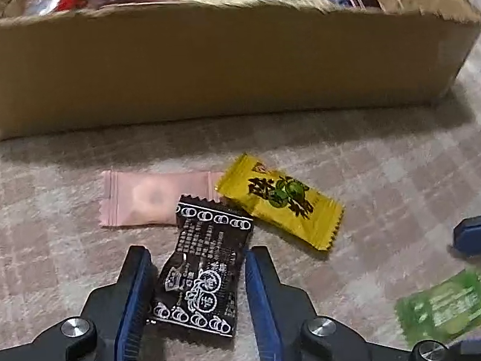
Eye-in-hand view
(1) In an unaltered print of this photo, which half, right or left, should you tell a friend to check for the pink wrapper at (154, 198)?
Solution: Left.
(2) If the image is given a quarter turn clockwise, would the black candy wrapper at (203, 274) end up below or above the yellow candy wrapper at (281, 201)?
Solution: Above.
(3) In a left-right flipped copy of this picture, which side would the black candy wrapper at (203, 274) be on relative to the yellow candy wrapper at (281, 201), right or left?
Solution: Right.
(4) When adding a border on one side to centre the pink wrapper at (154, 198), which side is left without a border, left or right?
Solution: Right.
